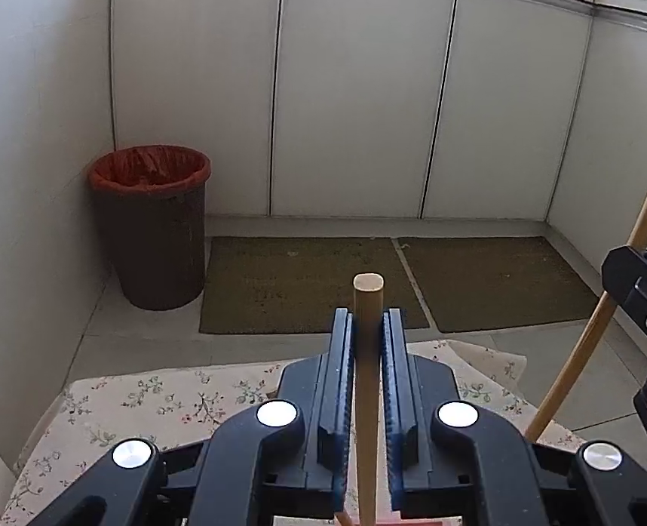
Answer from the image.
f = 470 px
The depth of the surface at (x=303, y=88) is one hundred one centimetres.
The estimated depth of the surface at (x=79, y=148) from the camera is eighty-four centimetres.
From the surface at (x=388, y=87) to the surface at (x=303, y=88) it is twenty centimetres.
